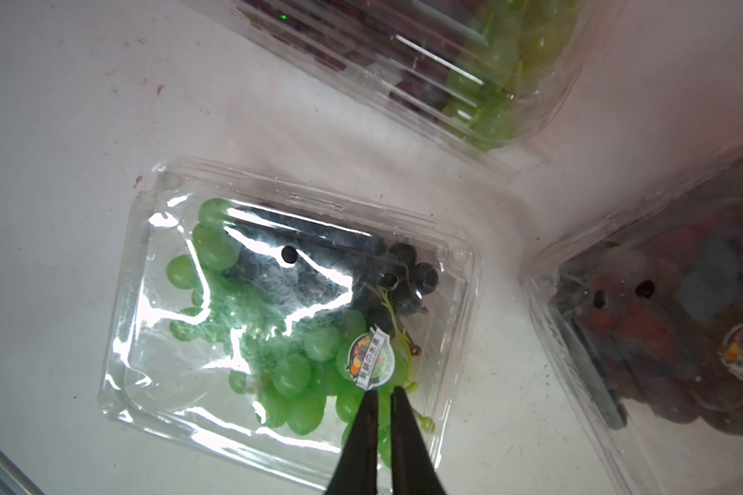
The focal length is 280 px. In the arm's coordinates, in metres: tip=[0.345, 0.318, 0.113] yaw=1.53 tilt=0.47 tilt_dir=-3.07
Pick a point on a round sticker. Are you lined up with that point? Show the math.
Round sticker: pixel (368, 358)
Going straight down, the gripper lands at: (393, 358)
Error right in the image ≈ -0.012 m
Error up in the image ≈ -0.001 m
Image right, in the arm's axes = (cos(yaw), sin(yaw)) = (cos(1.53), sin(1.53)) = (0.041, 0.999)
Image up, in the arm's axes = (-sin(yaw), cos(yaw)) = (-0.999, 0.041)
Move = error right · image right + error up · image up = -0.012 · (0.041, 0.999) + (-0.001) · (-0.999, 0.041) = (0.001, -0.012) m
Goal = tip + move = (0.345, 0.318) + (0.001, -0.012) = (0.346, 0.306) m
Length of the move = √(0.001² + (-0.012)²) = 0.012 m
Lined up (within 0.02 m)? 0.012 < 0.02, so yes
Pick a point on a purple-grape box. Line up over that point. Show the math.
Purple-grape box: pixel (693, 319)
Going straight down, the gripper lands at: (393, 358)
Error right in the image ≈ 0.127 m
Error up in the image ≈ 0.022 m
Image right, in the arm's axes = (cos(yaw), sin(yaw)) = (cos(1.53), sin(1.53)) = (0.041, 0.999)
Image up, in the arm's axes = (-sin(yaw), cos(yaw)) = (-0.999, 0.041)
Move = error right · image right + error up · image up = 0.127 · (0.041, 0.999) + 0.022 · (-0.999, 0.041) = (-0.017, 0.128) m
Goal = tip + move = (0.345, 0.318) + (-0.017, 0.128) = (0.328, 0.446) m
Length of the move = √((-0.017)² + 0.128²) = 0.129 m
Lined up before moving (within 0.02 m)? 0.129 ≥ 0.02, so no
